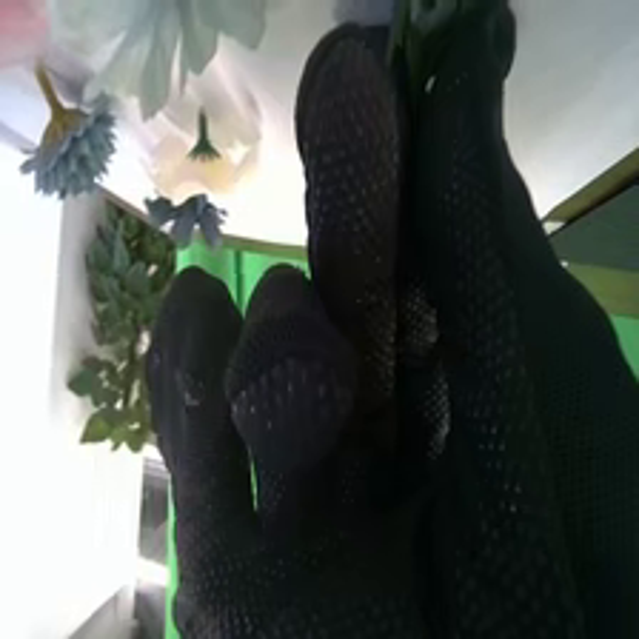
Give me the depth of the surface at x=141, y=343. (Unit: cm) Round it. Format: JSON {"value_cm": 275}
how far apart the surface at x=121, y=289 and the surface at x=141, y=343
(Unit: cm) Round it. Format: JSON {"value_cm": 31}
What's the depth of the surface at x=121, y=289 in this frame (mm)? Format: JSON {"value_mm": 2585}
